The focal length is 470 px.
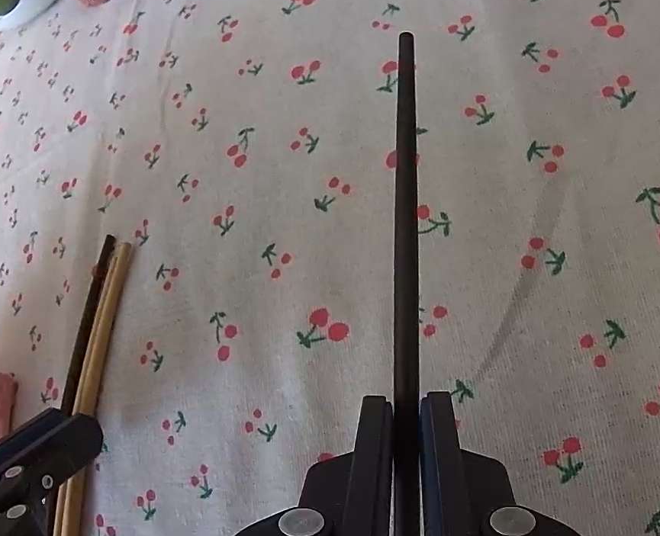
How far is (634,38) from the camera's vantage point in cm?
15.8

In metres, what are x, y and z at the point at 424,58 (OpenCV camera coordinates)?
(0.034, -0.078, 0.197)

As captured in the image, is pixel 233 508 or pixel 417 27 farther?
pixel 417 27

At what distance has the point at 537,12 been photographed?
0.18 m

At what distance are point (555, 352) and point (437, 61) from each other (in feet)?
0.37

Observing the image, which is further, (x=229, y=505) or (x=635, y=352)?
(x=229, y=505)

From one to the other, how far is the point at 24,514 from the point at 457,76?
20.5 centimetres

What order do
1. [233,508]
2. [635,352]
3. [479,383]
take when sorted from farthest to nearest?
[233,508] → [479,383] → [635,352]

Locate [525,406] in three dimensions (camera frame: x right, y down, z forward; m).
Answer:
(0.052, 0.038, 0.143)

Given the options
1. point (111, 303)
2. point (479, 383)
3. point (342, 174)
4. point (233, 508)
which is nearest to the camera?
point (479, 383)

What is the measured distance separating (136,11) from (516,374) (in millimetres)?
303

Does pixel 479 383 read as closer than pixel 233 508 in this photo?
Yes

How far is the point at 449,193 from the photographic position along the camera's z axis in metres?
0.17

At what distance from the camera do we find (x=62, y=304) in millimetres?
257

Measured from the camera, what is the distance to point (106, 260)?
9.70 inches

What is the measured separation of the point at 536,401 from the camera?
0.465ft

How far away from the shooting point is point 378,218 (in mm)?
185

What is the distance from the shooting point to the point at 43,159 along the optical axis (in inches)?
12.15

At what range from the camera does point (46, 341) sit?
0.26m

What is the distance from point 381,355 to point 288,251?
53 millimetres

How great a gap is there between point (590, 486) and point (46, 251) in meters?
0.27

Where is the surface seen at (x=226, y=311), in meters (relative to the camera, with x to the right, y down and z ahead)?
(-0.038, 0.016, 0.204)

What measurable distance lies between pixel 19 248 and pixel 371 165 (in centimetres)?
22.1
